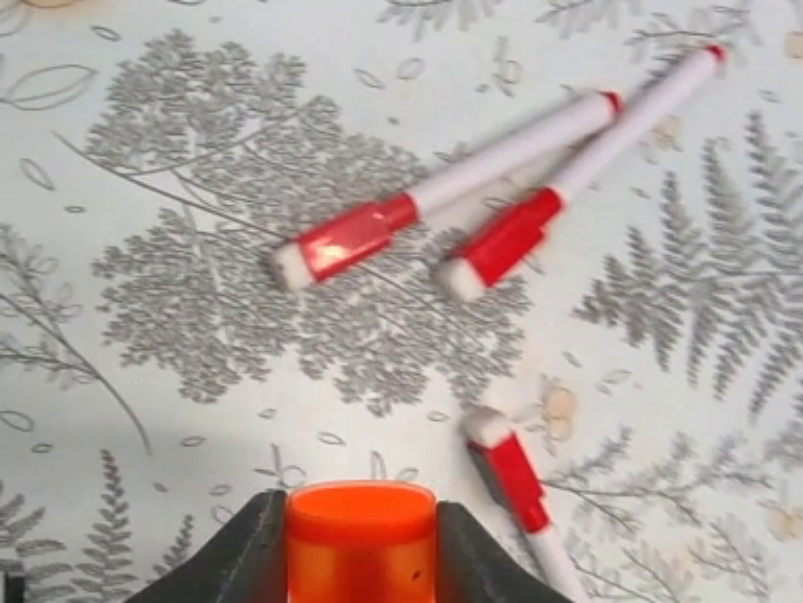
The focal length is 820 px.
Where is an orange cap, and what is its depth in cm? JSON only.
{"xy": [357, 537], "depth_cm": 12.9}
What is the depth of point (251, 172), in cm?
20.9
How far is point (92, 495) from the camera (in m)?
0.210
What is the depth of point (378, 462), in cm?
23.5
